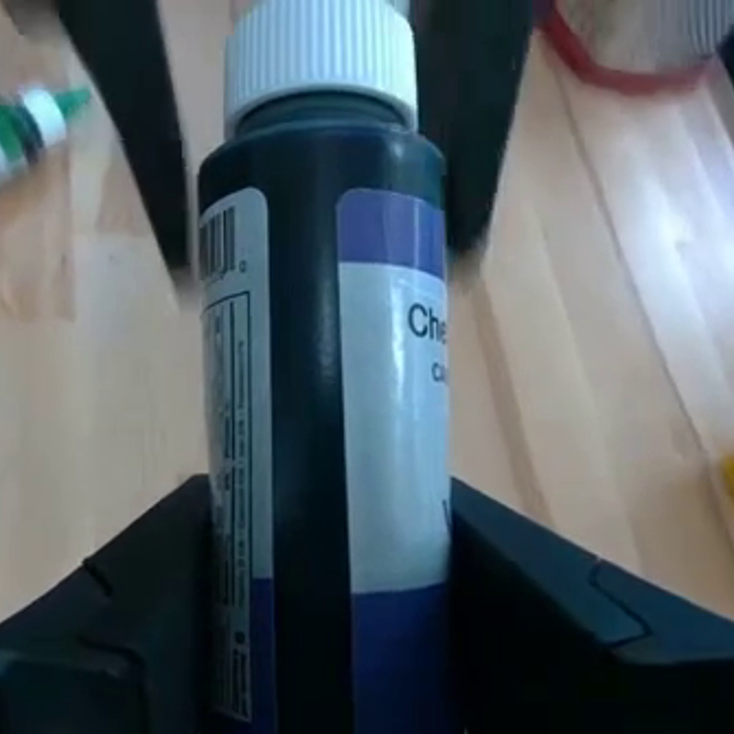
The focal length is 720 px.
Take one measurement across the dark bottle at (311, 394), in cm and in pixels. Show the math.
Real size ≈ 2.9 cm
Edges: (205, 395), (446, 393)
Size in pixels = √((446 - 205)² + (395 - 393)²) = 241 px
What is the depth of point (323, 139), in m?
0.081
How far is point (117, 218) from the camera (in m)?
0.370
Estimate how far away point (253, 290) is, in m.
0.082
